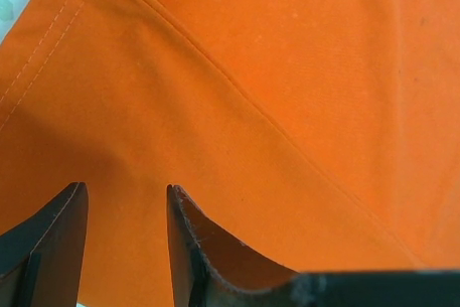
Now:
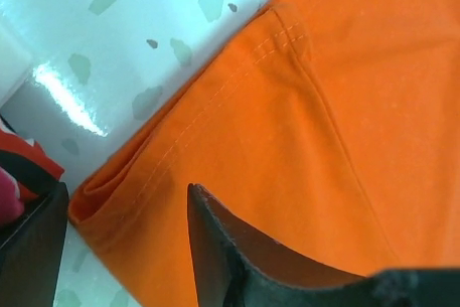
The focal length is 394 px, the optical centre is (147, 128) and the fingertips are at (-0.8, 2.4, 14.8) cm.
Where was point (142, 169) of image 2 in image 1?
out of view
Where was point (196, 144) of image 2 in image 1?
[33, 99]
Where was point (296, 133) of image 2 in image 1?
[160, 67]
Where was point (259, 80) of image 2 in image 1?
[96, 17]
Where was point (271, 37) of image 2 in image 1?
out of view
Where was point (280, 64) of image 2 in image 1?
out of view
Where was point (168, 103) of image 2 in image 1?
out of view
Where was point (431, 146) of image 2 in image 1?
[355, 52]
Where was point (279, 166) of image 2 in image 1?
[151, 107]
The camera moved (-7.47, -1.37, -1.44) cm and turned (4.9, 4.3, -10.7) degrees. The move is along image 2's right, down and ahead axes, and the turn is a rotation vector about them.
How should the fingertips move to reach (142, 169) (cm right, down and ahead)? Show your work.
Same point in image 1: out of view, so can't triangulate
Depth by eye ≈ 15.6 cm
Right of the camera = (x - centre x) * depth / focal length = (142 - 147) * 15.6 / 394 = -0.2 cm
Down from the camera = (y - centre y) * depth / focal length = (169 - 128) * 15.6 / 394 = 1.6 cm
Offset = (right, down, depth) - fingertips = (-0.2, 1.6, 15.6) - (-0.8, 2.4, 14.8) = (0.6, -0.8, 0.8) cm
Between the fingers? maybe
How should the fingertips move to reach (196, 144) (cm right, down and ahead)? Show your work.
Same point in image 1: (33, 99)
Lens distortion: small
Corrected for the turn = (33, 99) rotated by (-4.9, -4.3, 10.7) degrees = (5, 108)
Disparity in x = 5 - 196 = -191 px
Pixels from centre = 5 - 147 = -142 px
Depth = (focal length * move right - pixels from centre * move ahead) / disparity = (394 * (-7.47) - (-142) * (-1.44)) / (-191) = (-2943.18 - 204.48) / (-191) = -3147.66 / (-191) = 16.5 cm
Right of the camera = (x - centre x) * depth / focal length = (196 - 147) * 16.5 / 394 = 2.1 cm
Down from the camera = (y - centre y) * depth / focal length = (144 - 128) * 16.5 / 394 = 0.7 cm
Offset = (right, down, depth) - fingertips = (2.1, 0.7, 16.5) - (-0.8, 2.4, 14.8) = (2.9, -1.7, 1.7) cm
Between the fingers? no
